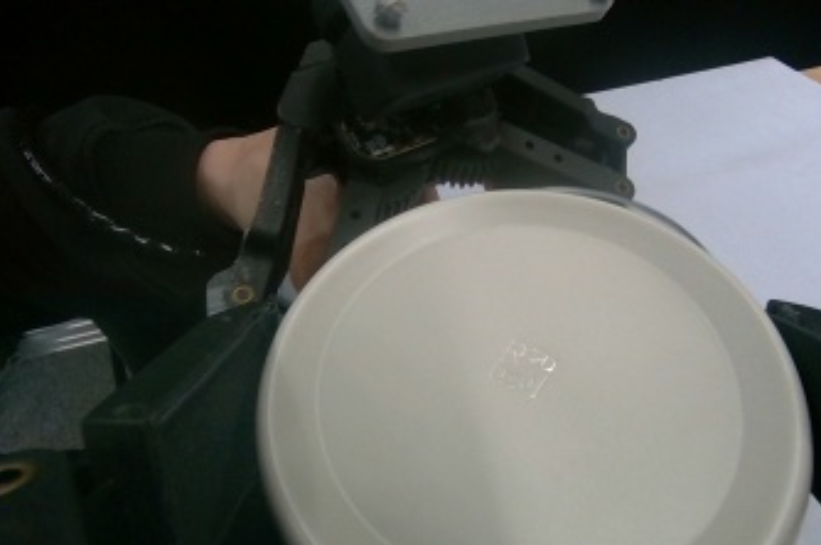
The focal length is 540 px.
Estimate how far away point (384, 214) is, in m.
0.154
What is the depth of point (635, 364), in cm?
8.0
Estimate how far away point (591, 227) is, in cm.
9.4
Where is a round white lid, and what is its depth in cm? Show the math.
Location: (537, 428)
Edges: (261, 390), (800, 390)
Apparent size = 800 - 261 = 539 px
Physical size: about 7.6 cm
Depth = focal length * physical size / apparent size = 540 * 7.6 / 539 = 7.6 cm
